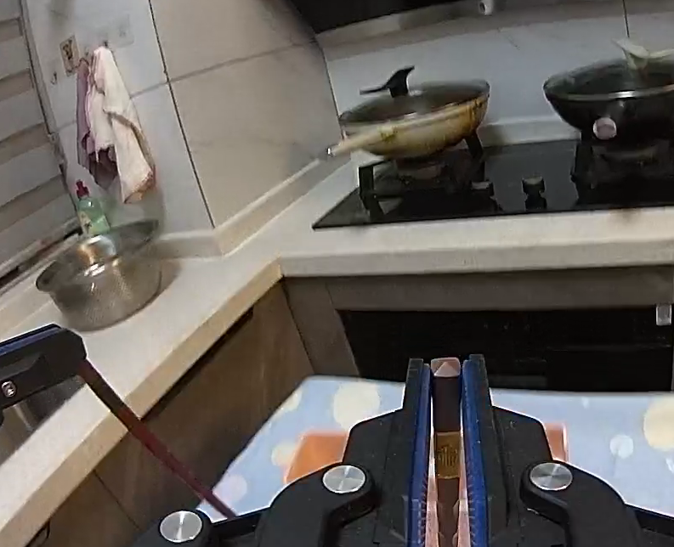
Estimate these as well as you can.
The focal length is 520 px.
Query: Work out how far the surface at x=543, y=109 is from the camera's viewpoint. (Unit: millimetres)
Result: 1157 millimetres
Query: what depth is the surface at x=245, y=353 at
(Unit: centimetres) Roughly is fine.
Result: 90 centimetres
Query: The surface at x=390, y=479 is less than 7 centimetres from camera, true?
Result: no
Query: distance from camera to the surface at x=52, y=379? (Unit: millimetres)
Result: 168 millimetres
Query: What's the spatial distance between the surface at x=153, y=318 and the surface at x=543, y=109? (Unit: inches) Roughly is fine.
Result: 39 inches
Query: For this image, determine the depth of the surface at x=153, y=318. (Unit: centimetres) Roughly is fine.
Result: 87 centimetres
